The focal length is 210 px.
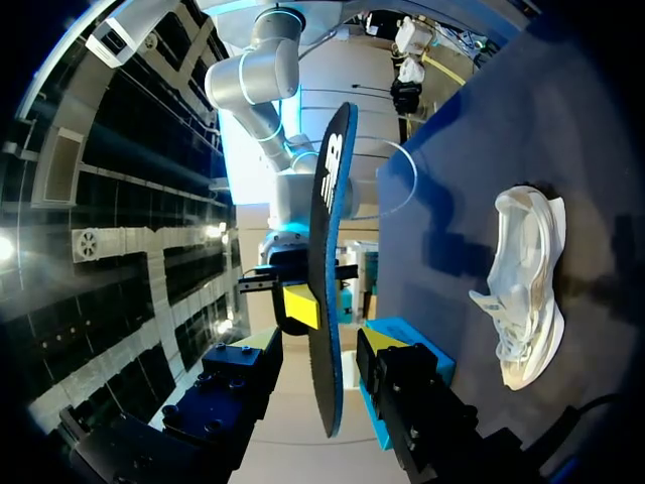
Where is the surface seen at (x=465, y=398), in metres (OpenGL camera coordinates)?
(0.320, -0.336, -0.298)

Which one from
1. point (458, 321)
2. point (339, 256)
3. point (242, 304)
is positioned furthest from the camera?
point (242, 304)

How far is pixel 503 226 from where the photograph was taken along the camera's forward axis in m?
0.204

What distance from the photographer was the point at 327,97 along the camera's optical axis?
1.961 meters

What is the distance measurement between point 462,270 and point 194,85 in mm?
6784

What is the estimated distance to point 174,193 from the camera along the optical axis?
4255mm

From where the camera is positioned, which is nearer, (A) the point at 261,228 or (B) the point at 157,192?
(A) the point at 261,228

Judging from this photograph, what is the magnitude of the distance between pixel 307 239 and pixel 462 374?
45.4 cm

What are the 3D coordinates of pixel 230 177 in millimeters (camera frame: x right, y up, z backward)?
(-775, 593, -1647)

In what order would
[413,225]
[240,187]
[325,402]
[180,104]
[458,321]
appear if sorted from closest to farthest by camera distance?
[325,402], [458,321], [413,225], [240,187], [180,104]

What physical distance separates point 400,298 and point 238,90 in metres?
0.800

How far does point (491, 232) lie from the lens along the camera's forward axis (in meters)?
0.309

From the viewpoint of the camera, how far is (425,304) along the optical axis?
55.6 cm

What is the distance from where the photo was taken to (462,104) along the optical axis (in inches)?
12.89

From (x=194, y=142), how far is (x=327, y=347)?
20.949ft

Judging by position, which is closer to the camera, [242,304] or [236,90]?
[236,90]

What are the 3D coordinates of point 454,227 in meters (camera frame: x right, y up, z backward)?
(0.317, 0.047, -0.435)

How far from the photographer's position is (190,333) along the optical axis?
191.68 inches

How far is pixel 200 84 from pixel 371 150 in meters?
5.802

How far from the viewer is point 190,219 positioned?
496.8 cm

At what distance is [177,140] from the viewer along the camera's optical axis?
4.008 metres

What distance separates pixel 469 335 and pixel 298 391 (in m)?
2.300

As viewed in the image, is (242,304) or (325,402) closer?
(325,402)
